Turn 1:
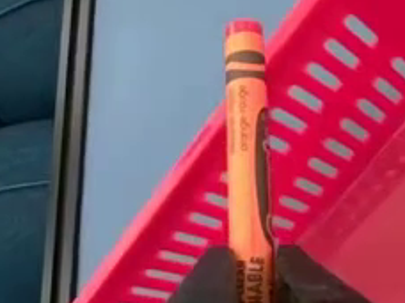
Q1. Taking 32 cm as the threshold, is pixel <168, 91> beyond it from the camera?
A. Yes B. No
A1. B

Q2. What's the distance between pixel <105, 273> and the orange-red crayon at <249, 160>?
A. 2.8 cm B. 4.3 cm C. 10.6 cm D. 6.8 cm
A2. D

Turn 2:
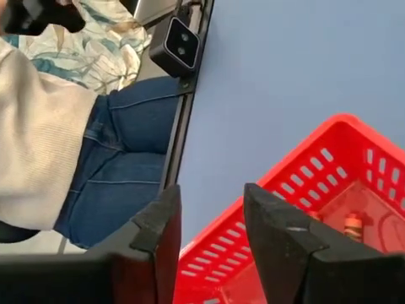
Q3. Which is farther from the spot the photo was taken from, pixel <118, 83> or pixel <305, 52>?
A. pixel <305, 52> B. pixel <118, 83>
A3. B

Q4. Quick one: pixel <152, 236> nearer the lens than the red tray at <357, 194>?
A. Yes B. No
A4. A

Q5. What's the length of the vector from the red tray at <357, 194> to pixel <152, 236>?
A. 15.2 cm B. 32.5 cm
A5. A

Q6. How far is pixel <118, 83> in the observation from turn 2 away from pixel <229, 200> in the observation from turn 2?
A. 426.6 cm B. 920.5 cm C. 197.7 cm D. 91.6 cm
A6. C

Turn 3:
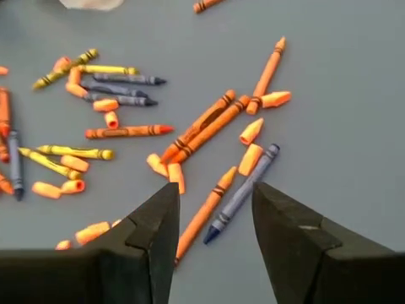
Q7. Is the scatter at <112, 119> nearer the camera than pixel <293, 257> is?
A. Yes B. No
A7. B

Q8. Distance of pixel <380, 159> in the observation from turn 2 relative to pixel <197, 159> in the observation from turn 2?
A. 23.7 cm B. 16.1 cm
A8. B

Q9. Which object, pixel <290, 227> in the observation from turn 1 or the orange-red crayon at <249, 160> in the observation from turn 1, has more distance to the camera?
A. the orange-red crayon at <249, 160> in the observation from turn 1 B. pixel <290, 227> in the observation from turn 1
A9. B

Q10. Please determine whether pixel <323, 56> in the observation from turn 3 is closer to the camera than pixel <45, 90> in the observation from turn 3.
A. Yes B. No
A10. A

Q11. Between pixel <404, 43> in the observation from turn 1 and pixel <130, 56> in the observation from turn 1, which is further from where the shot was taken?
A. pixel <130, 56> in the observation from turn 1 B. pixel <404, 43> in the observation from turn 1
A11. A

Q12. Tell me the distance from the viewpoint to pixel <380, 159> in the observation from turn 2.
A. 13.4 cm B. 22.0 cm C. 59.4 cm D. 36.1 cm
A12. A

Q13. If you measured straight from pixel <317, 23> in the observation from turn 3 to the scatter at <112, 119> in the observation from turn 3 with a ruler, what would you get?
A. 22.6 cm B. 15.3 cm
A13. A

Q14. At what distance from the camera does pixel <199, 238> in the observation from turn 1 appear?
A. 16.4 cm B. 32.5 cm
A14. A

